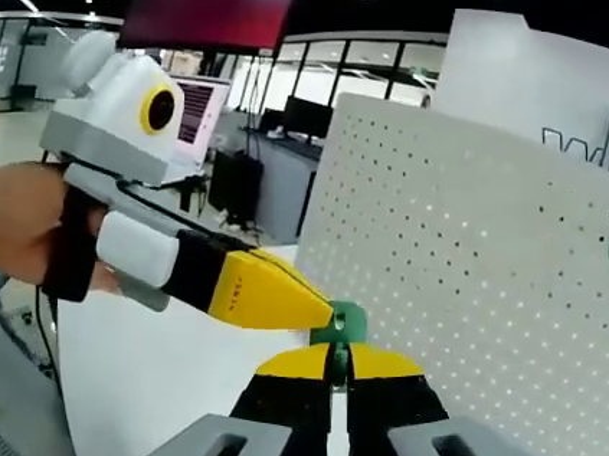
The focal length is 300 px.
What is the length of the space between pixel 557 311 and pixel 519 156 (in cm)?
17.3

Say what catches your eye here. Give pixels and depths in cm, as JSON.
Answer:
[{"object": "white perforated mounting plate", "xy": [521, 279], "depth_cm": 26.1}]

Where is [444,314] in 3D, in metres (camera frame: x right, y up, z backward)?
(0.169, -0.110, -0.338)

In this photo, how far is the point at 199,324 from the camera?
1.402 ft

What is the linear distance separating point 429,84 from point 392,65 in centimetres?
66.7

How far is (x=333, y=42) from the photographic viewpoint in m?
4.324

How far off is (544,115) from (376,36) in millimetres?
2802

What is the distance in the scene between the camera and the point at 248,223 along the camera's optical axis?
2.726 metres

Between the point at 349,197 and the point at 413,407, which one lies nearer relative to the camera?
the point at 413,407

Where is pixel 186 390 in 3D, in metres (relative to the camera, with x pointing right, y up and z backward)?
(-0.147, -0.198, -0.312)

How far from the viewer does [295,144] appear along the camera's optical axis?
265.5 centimetres

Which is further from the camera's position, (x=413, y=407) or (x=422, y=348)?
(x=422, y=348)

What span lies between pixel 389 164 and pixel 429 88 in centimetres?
346.8

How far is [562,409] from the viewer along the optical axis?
206 millimetres

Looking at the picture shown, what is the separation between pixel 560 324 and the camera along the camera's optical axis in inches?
8.77

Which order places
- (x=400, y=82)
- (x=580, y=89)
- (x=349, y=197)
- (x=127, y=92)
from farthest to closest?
(x=400, y=82)
(x=580, y=89)
(x=349, y=197)
(x=127, y=92)

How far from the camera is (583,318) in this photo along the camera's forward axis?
201 millimetres

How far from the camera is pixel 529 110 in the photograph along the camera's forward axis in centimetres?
192.5
